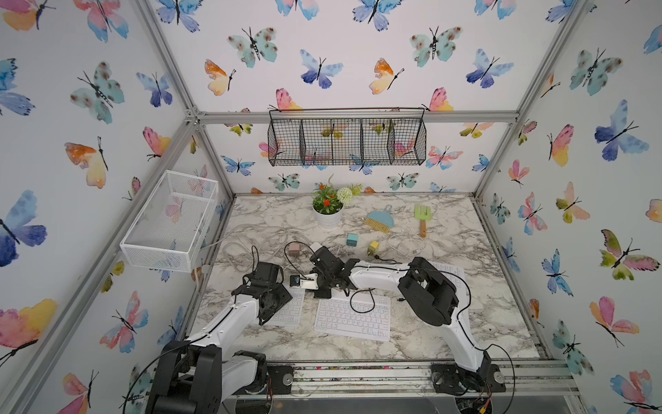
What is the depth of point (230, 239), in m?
1.081
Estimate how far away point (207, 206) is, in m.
0.720
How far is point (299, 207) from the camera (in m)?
1.184
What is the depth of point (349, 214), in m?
1.163
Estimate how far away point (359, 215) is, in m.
1.162
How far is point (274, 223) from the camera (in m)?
1.130
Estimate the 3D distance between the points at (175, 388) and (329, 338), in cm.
48.7
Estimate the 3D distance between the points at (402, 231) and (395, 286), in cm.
55.3
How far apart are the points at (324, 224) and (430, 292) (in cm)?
60.4
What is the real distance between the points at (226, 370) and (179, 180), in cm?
54.8
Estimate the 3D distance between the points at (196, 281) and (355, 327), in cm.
56.3
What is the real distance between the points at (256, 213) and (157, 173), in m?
0.458
